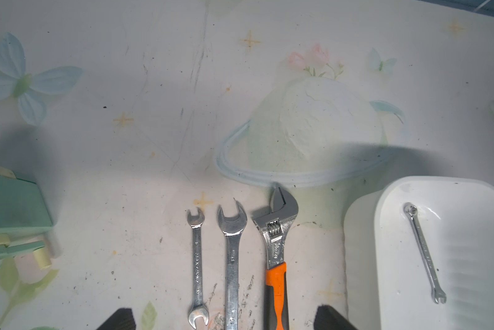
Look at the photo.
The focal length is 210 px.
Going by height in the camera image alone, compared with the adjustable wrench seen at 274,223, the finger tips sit lower.
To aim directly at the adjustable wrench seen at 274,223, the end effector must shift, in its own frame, down.
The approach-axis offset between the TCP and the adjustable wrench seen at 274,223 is 5.5 inches.
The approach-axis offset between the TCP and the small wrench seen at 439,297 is 4.6 inches.
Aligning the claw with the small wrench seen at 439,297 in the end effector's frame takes 10.9 inches to the right and 5.7 inches down.
